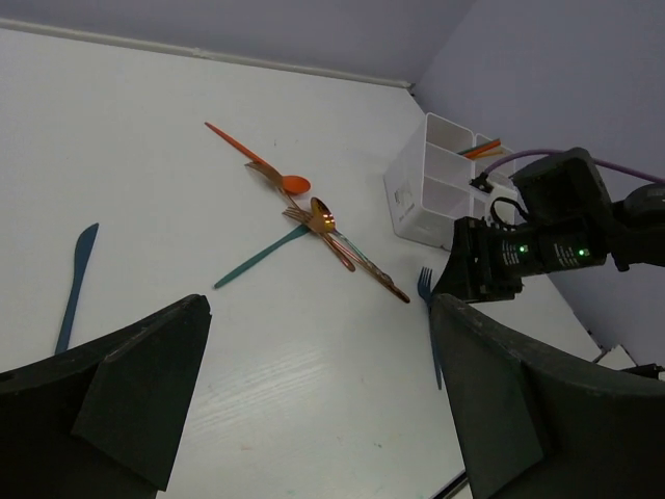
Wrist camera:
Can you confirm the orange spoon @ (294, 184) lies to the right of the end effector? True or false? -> False.
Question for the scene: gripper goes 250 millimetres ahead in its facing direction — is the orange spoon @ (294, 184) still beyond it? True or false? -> True.
